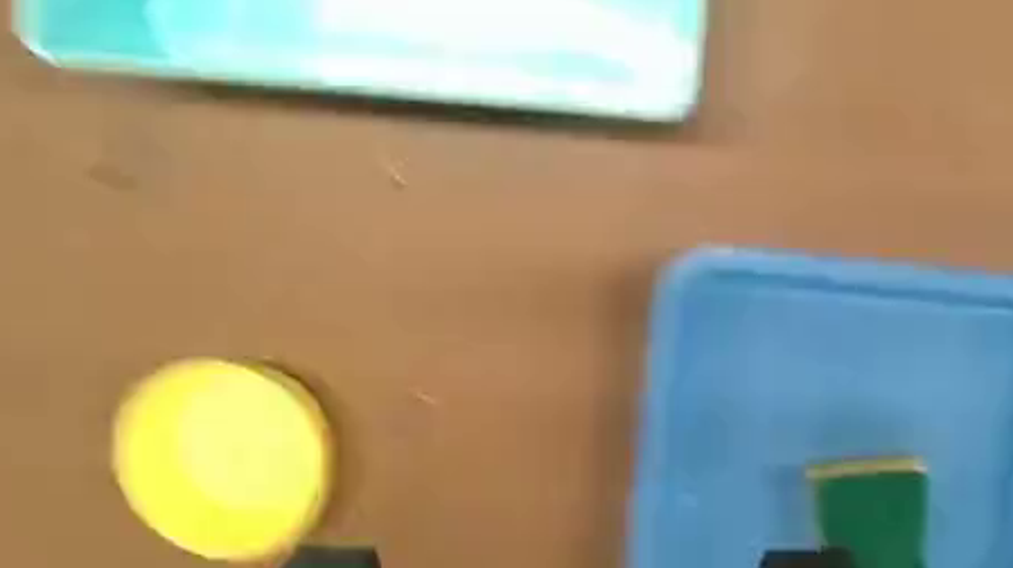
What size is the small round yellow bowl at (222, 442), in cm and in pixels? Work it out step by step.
True span ≈ 12.5 cm
Edge pixels: (114, 447), (329, 471)
Span in the image = √((329 - 114)² + (471 - 447)²) = 216 px
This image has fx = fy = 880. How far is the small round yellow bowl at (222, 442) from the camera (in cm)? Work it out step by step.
Distance from the camera = focal length × true span / span in the image = 880 × 12.5 / 216 = 50.9 cm
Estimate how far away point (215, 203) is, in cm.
52.2
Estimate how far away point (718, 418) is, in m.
0.538
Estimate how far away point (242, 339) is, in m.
0.536
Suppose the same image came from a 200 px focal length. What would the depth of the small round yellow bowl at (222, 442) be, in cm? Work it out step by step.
Distance from the camera = focal length × true span / span in the image = 200 × 12.5 / 216 = 11.6 cm
